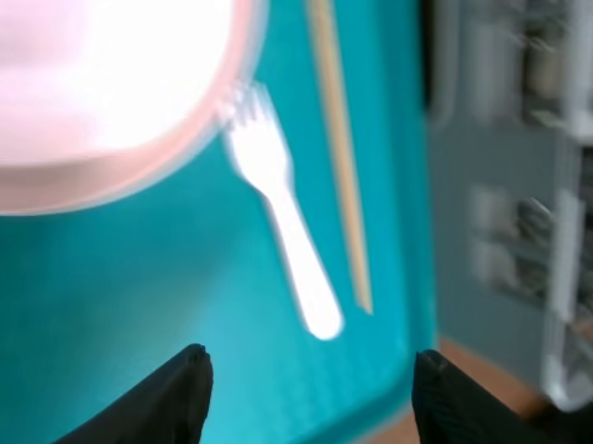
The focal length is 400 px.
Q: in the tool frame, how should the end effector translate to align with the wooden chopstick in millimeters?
right by 16 millimetres, then up by 1 millimetre

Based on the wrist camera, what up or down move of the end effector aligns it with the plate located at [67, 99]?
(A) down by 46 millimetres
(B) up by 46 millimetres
B

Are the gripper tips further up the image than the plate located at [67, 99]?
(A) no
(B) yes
A

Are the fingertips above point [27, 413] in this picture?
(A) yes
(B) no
A

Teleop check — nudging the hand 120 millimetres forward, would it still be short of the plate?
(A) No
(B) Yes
A

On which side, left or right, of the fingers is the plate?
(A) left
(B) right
A

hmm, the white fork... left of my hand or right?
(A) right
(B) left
B

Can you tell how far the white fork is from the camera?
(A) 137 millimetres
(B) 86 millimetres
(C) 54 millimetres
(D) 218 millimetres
D

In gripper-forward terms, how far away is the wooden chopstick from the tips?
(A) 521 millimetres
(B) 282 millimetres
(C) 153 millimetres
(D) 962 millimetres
C

